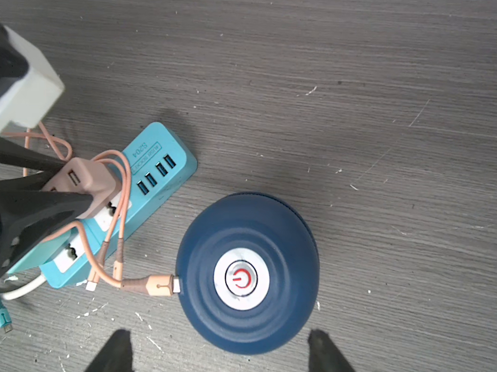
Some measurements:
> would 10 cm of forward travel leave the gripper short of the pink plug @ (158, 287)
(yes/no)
no
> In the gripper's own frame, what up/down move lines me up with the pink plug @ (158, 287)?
down 1.9 in
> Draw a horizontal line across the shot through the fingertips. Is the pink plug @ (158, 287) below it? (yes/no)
no
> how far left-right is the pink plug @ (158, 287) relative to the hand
left 1.7 in
